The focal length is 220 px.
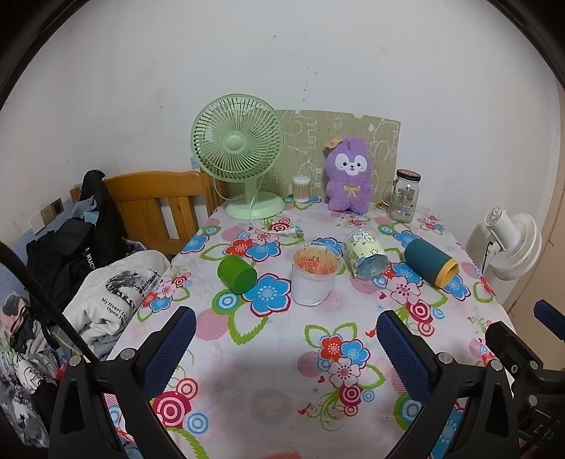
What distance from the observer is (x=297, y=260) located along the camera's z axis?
31.4 cm

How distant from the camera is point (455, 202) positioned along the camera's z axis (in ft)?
2.059

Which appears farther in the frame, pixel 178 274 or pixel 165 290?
pixel 178 274

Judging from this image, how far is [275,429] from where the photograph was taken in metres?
0.173

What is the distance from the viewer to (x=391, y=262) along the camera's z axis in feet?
1.342

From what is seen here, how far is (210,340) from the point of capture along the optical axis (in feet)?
0.894

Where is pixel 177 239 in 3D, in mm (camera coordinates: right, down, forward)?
(-460, -30, 849)

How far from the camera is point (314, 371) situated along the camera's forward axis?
0.774 ft

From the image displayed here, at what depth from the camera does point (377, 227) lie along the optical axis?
0.528 meters

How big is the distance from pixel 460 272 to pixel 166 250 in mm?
1042

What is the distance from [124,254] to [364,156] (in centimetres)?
100.5

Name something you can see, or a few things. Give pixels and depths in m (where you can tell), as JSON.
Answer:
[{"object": "green cup", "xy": [236, 274], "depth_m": 0.327}, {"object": "pale yellow star-printed cup", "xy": [364, 257], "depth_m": 0.342}, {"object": "glass jar", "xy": [404, 196]}, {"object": "green fan", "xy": [237, 148], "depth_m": 0.431}, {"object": "upright white cup", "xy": [313, 279], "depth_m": 0.288}, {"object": "flowered tablecloth", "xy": [283, 374], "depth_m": 0.234}]

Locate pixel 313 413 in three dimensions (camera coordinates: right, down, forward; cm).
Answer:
(3.2, 18.6, 18.7)

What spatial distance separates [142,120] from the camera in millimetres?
581

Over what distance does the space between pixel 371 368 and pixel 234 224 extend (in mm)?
457

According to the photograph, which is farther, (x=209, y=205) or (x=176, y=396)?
(x=209, y=205)

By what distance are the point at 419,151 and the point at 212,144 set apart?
62.4cm
